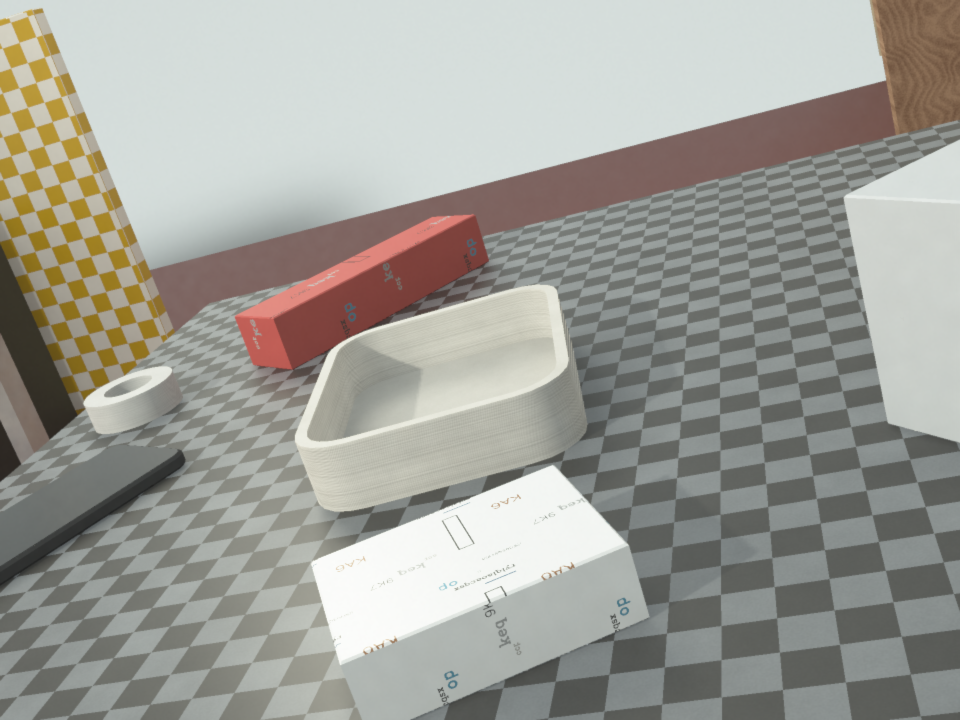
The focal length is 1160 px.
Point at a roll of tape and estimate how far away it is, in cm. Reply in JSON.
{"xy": [134, 405], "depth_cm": 71.9}
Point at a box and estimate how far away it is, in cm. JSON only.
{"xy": [360, 291], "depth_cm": 76.8}
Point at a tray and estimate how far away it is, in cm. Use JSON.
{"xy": [439, 380], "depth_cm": 62.9}
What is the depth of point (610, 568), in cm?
36.2
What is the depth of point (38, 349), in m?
3.493
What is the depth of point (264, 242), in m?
5.613
